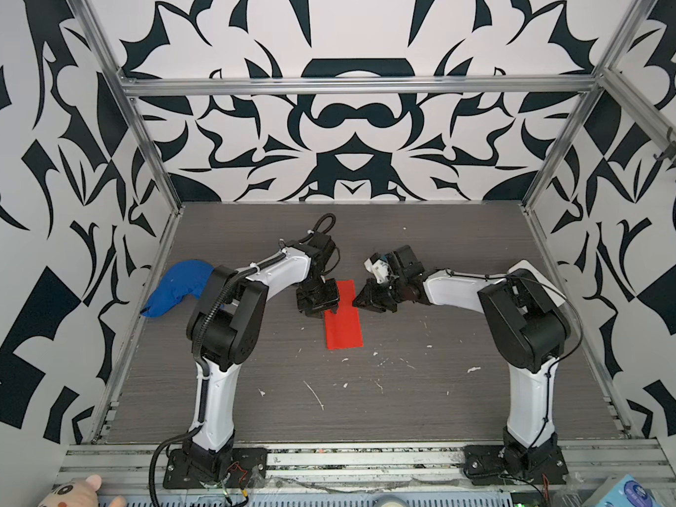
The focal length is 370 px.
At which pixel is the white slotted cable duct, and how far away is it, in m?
(285, 504), 0.715 m
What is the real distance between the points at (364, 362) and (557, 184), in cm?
80.8
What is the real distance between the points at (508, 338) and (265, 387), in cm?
55.9
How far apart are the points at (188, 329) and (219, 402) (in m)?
0.137
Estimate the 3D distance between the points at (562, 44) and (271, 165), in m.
0.838
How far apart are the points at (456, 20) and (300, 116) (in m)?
0.451
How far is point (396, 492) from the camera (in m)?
0.731
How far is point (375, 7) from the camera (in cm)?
83.4
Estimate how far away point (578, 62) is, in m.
0.941
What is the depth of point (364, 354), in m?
0.920
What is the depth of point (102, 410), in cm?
87.7
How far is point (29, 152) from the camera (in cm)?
68.2
